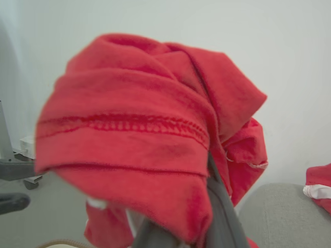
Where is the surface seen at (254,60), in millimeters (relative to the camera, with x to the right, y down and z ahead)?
(260, -189, 528)

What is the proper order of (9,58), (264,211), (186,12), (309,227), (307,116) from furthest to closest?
(9,58)
(186,12)
(307,116)
(264,211)
(309,227)

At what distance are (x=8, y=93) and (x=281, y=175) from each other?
1.304 m

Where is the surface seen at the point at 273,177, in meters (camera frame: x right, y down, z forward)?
(0.374, 0.183, 0.579)

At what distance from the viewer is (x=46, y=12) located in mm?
795

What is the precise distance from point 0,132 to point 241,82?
1077 millimetres

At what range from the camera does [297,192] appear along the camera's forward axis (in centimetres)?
38.3

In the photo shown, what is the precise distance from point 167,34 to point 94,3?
0.950 feet

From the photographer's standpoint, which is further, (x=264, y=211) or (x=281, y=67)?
(x=281, y=67)

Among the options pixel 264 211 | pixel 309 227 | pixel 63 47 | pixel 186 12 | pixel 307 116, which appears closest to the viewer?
pixel 309 227

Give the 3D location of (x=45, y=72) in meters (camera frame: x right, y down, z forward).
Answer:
(-0.510, -0.220, 0.885)

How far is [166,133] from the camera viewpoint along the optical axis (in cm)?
6.8

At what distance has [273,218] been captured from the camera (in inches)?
13.00

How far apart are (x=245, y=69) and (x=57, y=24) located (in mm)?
726

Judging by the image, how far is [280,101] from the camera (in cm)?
51.9

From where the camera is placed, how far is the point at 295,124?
1.685 ft

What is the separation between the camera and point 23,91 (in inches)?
38.50

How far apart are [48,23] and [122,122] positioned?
94.0 centimetres

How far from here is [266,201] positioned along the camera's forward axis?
389mm

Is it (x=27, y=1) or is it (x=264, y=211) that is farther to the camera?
(x=27, y=1)

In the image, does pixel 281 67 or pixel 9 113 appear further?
pixel 9 113

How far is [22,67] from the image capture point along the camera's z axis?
36.89 inches

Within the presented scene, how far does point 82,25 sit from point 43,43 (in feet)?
0.730
